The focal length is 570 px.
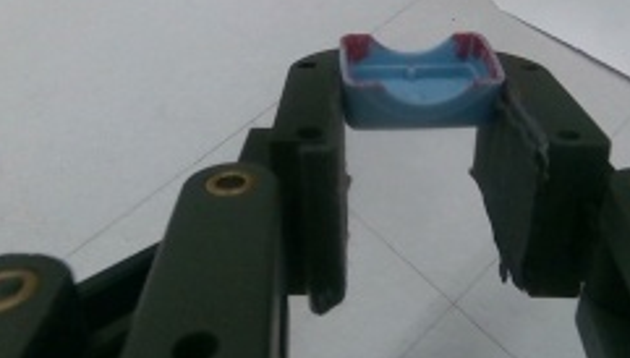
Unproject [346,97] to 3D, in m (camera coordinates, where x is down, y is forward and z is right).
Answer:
(-0.015, 0.106, 0.006)

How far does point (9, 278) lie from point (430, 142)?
131 millimetres

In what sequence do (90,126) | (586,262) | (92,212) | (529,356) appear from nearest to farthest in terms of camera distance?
(586,262), (529,356), (92,212), (90,126)

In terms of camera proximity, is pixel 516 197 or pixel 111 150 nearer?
pixel 516 197

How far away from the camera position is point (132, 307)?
7.9 cm

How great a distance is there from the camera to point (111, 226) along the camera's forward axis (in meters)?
0.177

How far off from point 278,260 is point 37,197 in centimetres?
14.4

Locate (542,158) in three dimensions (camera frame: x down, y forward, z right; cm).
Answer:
(-0.3, 8.1, 3.4)

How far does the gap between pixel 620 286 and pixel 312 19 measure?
165 millimetres

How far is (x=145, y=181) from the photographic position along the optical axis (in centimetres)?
18.5

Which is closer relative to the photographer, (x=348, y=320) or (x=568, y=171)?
(x=568, y=171)

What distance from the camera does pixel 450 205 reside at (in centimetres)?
16.2

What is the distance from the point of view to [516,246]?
91mm

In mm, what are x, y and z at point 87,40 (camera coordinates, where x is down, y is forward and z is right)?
(-55, 229, -88)

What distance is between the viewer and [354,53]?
117 millimetres

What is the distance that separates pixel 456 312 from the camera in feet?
0.474

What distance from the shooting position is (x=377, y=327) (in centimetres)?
14.6

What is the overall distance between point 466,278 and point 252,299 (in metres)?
0.101

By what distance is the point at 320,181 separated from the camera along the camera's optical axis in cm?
8.3

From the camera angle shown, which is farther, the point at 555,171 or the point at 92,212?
the point at 92,212

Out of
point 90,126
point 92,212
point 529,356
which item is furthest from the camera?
point 90,126

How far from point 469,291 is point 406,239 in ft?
0.074
